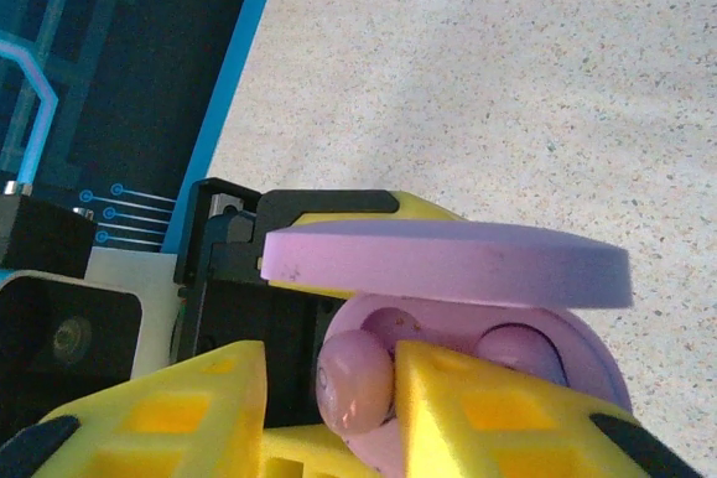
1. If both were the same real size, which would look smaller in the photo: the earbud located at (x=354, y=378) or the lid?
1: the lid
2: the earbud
2: the earbud
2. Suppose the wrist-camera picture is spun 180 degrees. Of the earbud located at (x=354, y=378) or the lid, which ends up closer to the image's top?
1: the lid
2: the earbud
2: the earbud
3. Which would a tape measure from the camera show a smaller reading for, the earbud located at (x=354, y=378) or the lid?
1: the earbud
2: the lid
2: the lid
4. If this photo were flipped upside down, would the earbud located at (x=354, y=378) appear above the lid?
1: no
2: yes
2: yes
